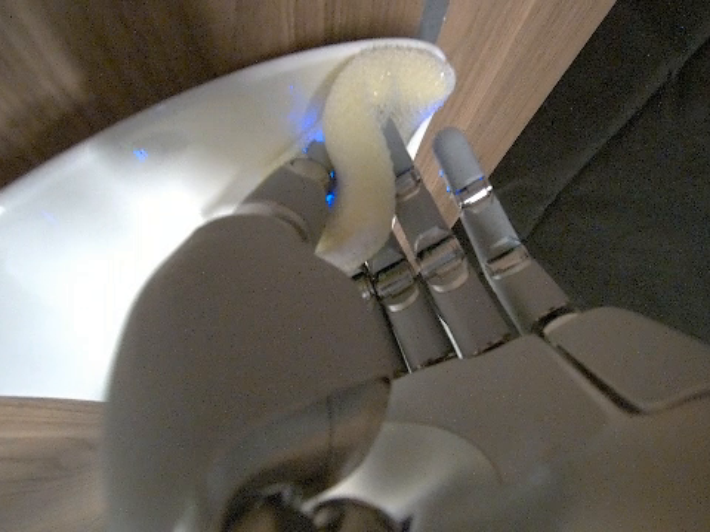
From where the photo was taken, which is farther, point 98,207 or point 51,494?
point 51,494

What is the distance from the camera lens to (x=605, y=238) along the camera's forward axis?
40.4cm

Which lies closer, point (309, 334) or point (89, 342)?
point (309, 334)

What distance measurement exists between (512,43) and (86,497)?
0.515m

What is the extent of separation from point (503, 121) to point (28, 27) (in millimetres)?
364

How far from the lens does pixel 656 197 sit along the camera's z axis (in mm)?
337

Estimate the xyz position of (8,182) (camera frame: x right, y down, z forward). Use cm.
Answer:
(-9.0, -2.0, 9.7)

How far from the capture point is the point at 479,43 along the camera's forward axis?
0.200 m

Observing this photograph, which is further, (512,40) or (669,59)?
(669,59)

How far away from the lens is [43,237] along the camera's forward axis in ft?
0.364

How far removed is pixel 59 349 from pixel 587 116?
48.1 cm

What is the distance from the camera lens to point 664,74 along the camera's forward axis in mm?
287

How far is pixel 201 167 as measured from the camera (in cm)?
12.7

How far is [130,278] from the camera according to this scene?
5.79 inches

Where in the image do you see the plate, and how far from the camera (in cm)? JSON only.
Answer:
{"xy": [102, 251], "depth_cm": 12.9}

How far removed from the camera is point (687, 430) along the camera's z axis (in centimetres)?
4.3

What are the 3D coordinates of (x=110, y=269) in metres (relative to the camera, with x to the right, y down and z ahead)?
(-0.092, 0.001, 0.137)

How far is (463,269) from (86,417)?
9.81 inches
